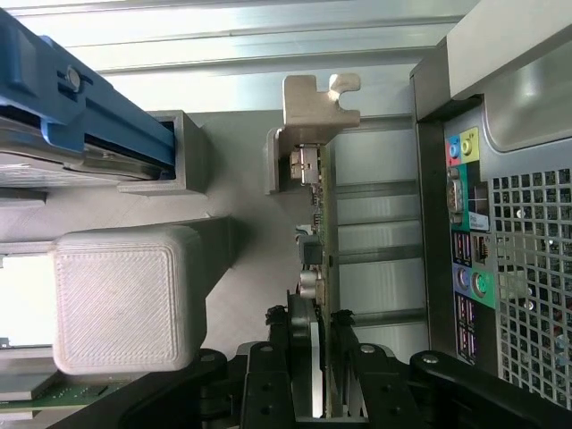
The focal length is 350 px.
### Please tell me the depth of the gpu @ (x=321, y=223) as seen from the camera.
I'd say 14.3 cm.

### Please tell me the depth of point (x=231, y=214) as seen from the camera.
I'd say 20.9 cm.

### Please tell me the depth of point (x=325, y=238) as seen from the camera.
I'd say 14.1 cm.

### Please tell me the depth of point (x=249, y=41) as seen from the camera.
I'd say 21.1 cm.

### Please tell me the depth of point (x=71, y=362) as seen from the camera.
I'd say 6.9 cm.

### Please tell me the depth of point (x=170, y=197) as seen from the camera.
I'd say 20.8 cm.

